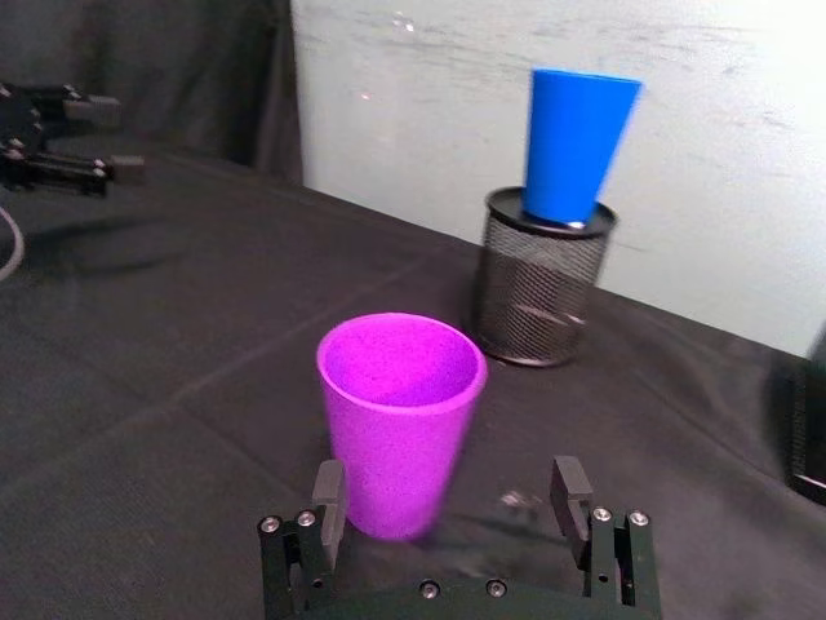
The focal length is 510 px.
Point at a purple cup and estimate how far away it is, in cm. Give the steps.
Location: (403, 375)
Endpoints: (392, 313), (430, 524)
Span in the image = sqrt((430 - 392)**2 + (524 - 313)**2) = 214 px
True span ~ 9.3 cm
Depth = focal length * true span / span in the image = 510 * 9.3 / 214 = 22.2 cm
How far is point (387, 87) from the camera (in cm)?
83.5
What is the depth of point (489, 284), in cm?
33.3
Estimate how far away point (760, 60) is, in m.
0.534
